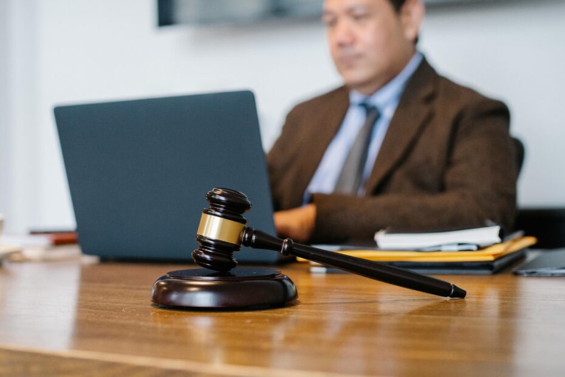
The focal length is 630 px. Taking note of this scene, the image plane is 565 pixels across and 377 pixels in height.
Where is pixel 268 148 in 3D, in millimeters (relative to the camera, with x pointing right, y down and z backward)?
(-56, -167, -2582)

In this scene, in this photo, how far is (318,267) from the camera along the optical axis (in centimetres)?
96

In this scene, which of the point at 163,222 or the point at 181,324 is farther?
the point at 163,222

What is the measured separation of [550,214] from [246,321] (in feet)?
5.81

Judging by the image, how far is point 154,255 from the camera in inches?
42.2

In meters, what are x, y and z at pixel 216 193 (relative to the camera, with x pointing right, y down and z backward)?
(-0.06, 0.00, -0.56)

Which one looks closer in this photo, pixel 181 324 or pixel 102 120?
pixel 181 324

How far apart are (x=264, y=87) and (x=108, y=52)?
0.84m

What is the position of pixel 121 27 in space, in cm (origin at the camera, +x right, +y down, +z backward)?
(-74, -74, -287)

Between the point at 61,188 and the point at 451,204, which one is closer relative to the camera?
the point at 451,204

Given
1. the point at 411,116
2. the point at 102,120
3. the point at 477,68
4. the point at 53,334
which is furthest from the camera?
the point at 477,68

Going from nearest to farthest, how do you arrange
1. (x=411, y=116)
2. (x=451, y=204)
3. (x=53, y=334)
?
(x=53, y=334) → (x=451, y=204) → (x=411, y=116)

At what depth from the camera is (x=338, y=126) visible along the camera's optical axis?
1908 mm

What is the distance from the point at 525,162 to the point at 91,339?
1.97m

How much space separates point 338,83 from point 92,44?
4.09 feet

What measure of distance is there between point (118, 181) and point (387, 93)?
106 centimetres

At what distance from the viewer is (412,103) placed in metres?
1.74

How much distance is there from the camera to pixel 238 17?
2.48 meters

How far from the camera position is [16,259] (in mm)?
1250

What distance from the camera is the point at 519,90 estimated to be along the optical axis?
214 cm

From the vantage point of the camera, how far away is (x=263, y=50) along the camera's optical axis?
2559 mm

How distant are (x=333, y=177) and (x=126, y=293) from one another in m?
1.19

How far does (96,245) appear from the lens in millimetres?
1126
